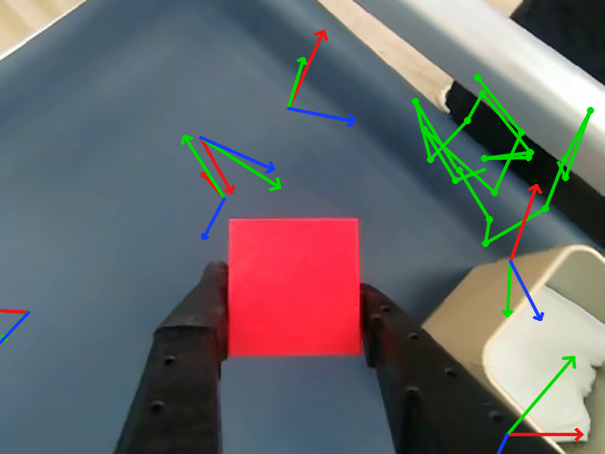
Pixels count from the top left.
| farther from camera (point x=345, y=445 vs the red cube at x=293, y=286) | Point x=345, y=445. |
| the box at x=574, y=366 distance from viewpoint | 0.231 m. |
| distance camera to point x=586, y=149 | 0.194 m. |
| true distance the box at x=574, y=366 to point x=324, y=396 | 0.131 m. |
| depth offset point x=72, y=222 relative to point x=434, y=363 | 0.155 m. |
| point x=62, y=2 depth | 1.102 m. |
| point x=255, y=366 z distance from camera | 0.244 m. |
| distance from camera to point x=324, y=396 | 0.244 m. |
